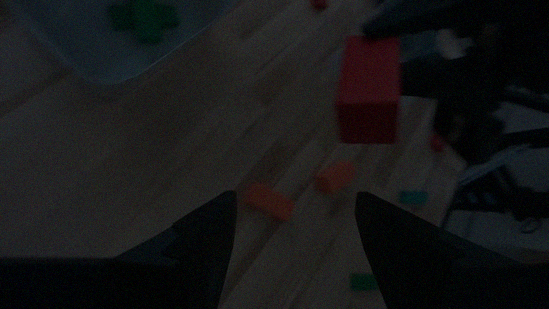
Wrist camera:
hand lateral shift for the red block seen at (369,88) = 37 mm right
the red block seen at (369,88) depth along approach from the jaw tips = 49 mm
